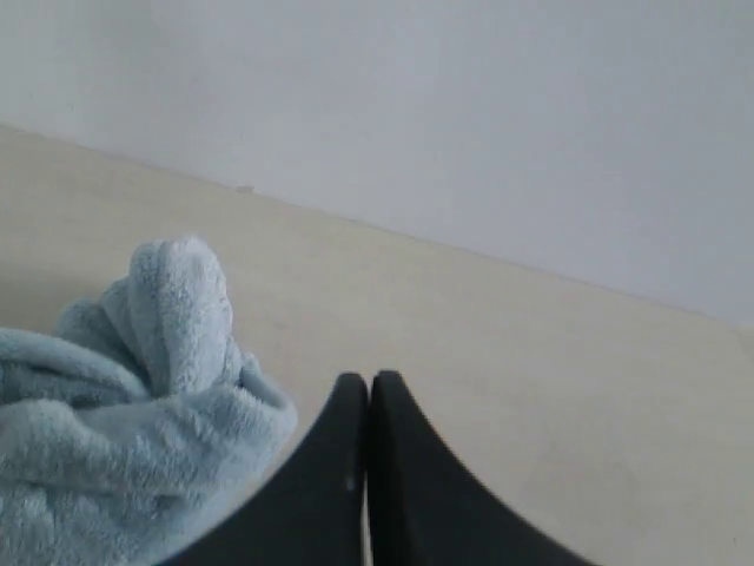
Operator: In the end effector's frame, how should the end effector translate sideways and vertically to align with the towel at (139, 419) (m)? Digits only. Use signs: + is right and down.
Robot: -0.092, 0.069
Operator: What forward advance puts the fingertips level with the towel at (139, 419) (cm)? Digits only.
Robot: 9.6
